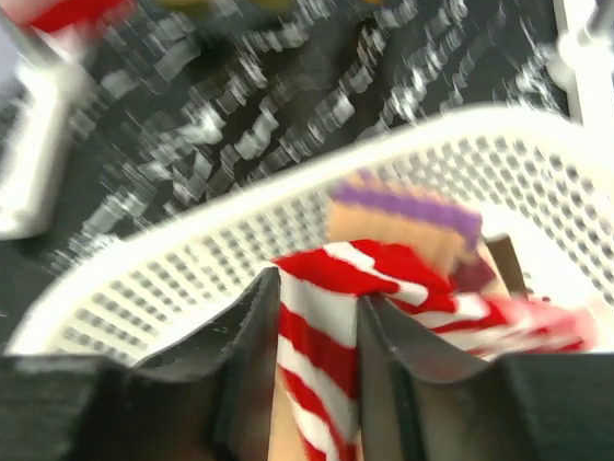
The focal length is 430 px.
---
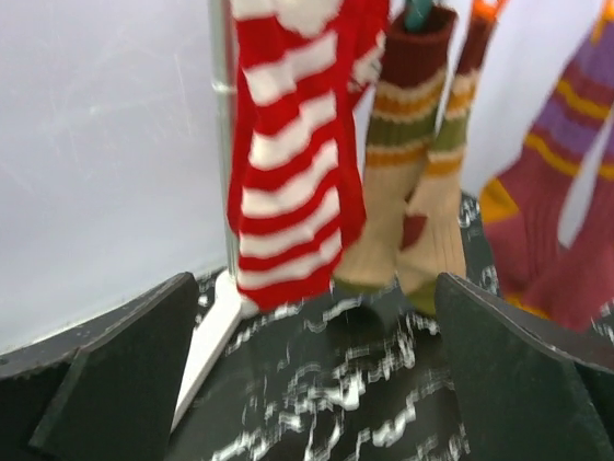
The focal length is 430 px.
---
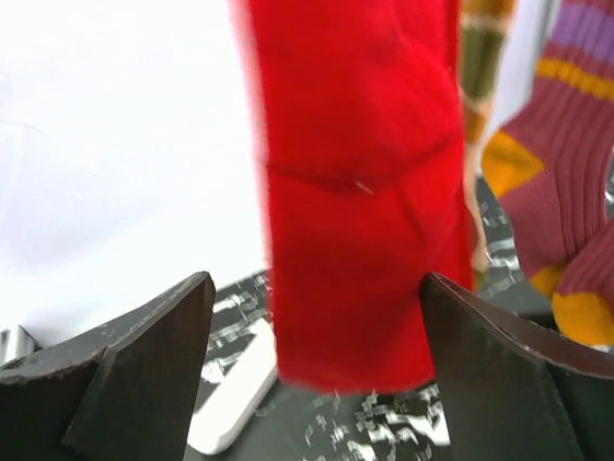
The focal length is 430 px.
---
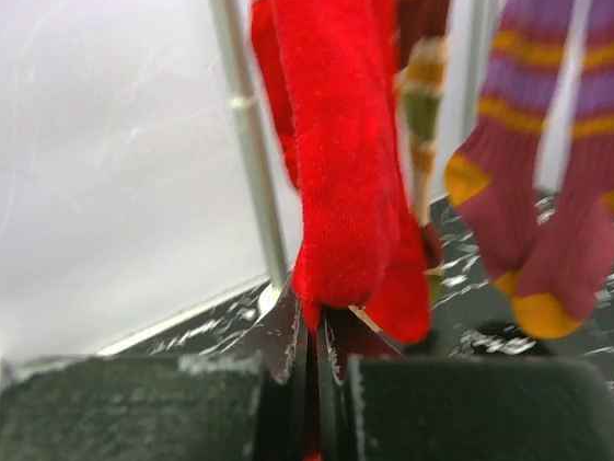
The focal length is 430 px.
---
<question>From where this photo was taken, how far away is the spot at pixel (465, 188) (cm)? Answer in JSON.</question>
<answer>{"estimate_cm": 37.7}</answer>
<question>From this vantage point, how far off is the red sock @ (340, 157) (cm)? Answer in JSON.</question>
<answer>{"estimate_cm": 11.0}</answer>
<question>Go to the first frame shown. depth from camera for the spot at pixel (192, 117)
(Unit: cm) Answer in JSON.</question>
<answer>{"estimate_cm": 41.1}</answer>
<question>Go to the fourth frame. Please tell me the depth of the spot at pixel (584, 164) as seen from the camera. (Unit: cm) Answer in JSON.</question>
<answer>{"estimate_cm": 33.0}</answer>
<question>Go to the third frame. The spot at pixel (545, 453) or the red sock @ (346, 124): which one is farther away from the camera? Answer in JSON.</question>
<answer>{"estimate": "red sock @ (346, 124)"}</answer>
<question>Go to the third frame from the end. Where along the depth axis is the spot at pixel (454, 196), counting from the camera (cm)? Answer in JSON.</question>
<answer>{"estimate_cm": 39.2}</answer>
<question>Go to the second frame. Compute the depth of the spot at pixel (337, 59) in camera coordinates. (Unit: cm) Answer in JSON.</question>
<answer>{"estimate_cm": 25.8}</answer>
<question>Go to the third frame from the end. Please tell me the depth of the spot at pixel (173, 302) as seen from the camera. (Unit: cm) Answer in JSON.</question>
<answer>{"estimate_cm": 12.4}</answer>
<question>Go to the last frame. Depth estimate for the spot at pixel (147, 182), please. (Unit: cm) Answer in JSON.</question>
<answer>{"estimate_cm": 48.2}</answer>
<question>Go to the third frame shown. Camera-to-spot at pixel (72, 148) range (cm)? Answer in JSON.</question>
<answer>{"estimate_cm": 40.0}</answer>
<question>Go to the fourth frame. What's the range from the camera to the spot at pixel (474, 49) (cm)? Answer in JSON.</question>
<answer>{"estimate_cm": 60.9}</answer>
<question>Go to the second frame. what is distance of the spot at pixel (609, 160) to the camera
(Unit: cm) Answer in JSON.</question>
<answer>{"estimate_cm": 33.4}</answer>
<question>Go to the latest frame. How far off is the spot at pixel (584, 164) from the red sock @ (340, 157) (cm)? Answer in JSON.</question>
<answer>{"estimate_cm": 30.6}</answer>
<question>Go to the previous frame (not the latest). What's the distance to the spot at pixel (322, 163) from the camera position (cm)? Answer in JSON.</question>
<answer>{"estimate_cm": 12.6}</answer>
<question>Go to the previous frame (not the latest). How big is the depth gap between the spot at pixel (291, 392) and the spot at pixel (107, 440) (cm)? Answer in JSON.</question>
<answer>{"estimate_cm": 29.3}</answer>
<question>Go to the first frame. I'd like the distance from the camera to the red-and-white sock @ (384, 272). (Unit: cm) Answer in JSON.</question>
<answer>{"estimate_cm": 13.3}</answer>
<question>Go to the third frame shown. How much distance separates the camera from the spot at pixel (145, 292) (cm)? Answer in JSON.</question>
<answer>{"estimate_cm": 51.5}</answer>
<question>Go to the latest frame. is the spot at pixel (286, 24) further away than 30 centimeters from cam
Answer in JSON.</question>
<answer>{"estimate": false}</answer>
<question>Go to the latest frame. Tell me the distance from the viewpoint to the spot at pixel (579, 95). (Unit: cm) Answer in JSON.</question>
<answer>{"estimate_cm": 31.3}</answer>
